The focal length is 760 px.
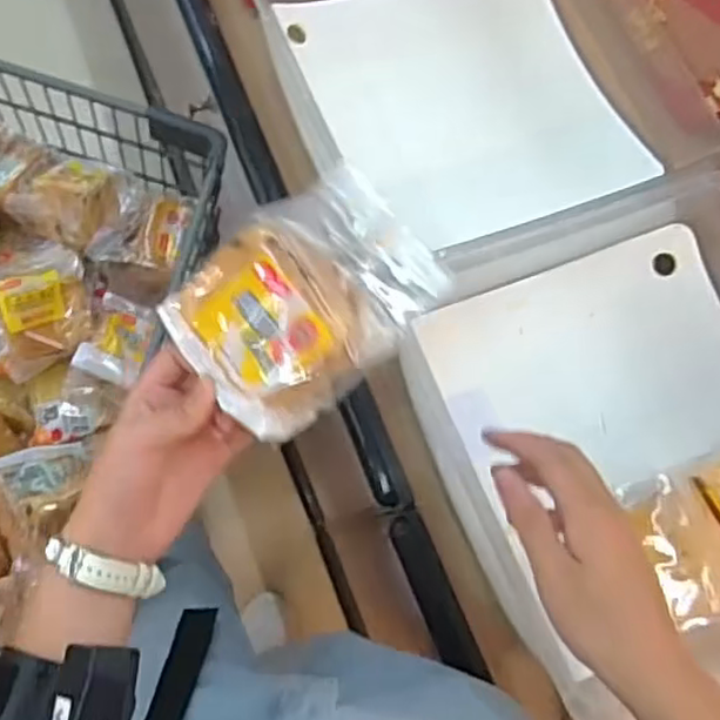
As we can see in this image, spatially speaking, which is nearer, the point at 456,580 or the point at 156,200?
the point at 456,580

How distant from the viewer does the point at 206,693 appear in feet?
1.75

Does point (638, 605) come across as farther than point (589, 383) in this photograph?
No

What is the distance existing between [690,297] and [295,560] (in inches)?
33.23

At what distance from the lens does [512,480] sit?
1.346 ft

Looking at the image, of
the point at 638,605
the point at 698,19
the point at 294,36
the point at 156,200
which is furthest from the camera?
the point at 156,200

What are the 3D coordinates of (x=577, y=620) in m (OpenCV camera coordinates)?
(0.100, 0.121, 0.385)

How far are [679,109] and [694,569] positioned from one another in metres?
0.36

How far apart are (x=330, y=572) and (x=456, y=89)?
33.28 inches

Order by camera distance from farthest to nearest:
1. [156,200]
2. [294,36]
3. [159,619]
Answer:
[156,200]
[159,619]
[294,36]

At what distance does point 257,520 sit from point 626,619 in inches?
39.56

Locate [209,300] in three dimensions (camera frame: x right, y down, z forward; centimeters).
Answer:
(-7.6, -3.0, 38.0)

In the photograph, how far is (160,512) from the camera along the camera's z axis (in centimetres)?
40.5

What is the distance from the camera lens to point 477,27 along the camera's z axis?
660 mm

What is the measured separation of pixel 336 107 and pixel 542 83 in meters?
0.18

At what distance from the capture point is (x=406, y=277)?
393mm

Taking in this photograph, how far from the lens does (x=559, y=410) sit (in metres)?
0.61

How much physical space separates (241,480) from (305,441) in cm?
15.9

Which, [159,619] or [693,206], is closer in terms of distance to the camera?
[693,206]

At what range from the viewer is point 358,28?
2.151 feet

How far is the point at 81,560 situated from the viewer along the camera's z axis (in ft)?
1.25

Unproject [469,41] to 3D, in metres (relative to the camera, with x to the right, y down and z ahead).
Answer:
(0.096, -0.280, 0.660)

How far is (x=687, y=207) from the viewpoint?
2.030ft
